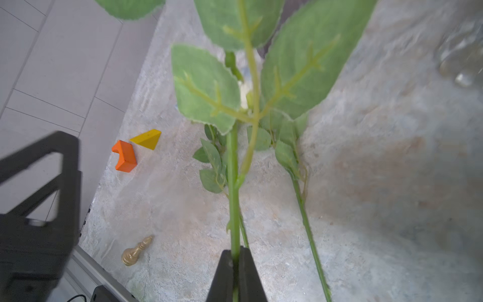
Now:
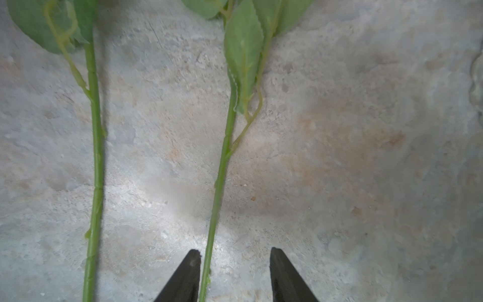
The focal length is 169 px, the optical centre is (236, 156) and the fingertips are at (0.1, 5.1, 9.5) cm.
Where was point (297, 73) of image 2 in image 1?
[319, 145]
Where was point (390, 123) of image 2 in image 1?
[401, 136]
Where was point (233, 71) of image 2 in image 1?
[285, 164]
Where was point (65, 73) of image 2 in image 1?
[221, 199]
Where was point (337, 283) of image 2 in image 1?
[457, 275]
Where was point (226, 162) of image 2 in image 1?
[303, 207]
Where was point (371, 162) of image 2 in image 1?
[407, 165]
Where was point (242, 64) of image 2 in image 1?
[287, 160]
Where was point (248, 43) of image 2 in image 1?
[286, 152]
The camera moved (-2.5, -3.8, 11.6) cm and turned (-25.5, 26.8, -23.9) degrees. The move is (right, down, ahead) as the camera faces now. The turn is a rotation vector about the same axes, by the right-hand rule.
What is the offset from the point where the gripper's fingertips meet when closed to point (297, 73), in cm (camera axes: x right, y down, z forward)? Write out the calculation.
Match in image 1: (319, 145)
Lens distortion: small
Without the rotation = (319, 145) rotated by (25.5, -26.8, 23.9) degrees = (252, 89)
Disparity in x = 252 - 297 = -45 px
Pixels from centre = 252 - 236 = 16 px
Depth = (focal length · move right - pixels from centre · move ahead) / disparity = (169 · (-2.5) - 16 · 11.6) / (-45) = (-422.5 - 185.6) / (-45) = -608.1 / (-45) = 13.5 cm
Right of the camera ≈ 4.9 cm
Down from the camera ≈ -6.1 cm
From the fingertips = (right, down, depth) - fingertips = (4.9, -6.1, 13.5) - (0.1, 5.1, 9.5) = (4.8, -11.2, 4.0) cm
Between the fingers? no
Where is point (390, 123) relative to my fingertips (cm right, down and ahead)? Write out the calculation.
Match in image 1: (401, 136)
Lens distortion: small
Without the rotation = (401, 136) rotated by (25.5, -26.8, 23.9) degrees = (305, 113)
Disparity in x = 305 - 390 = -85 px
Pixels from centre = 305 - 236 = 69 px
Depth = (focal length · move right - pixels from centre · move ahead) / disparity = (169 · (-2.5) - 69 · 11.6) / (-85) = (-422.5 - 800.4) / (-85) = -1222.9 / (-85) = 14.4 cm
Right of the camera ≈ 13.1 cm
Down from the camera ≈ -2.6 cm
From the fingertips = (right, down, depth) - fingertips = (13.1, -2.6, 14.4) - (0.1, 5.1, 9.5) = (13.0, -7.7, 4.9) cm
Between the fingers? no
